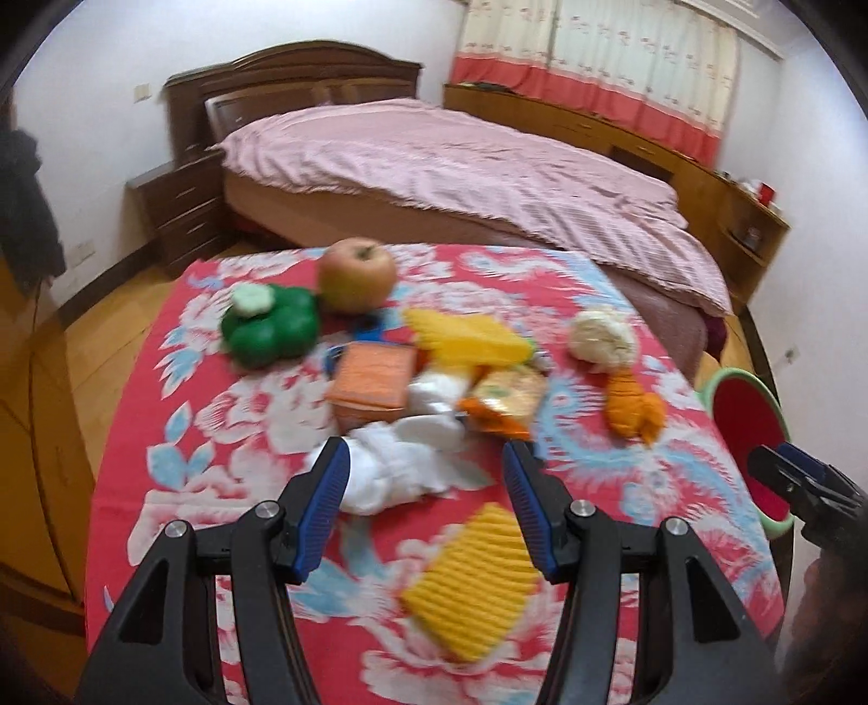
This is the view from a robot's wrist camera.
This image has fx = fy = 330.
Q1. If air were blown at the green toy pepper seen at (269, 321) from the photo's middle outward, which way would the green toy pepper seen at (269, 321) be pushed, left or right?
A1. Left

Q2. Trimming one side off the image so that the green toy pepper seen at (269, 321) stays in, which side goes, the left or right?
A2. Right

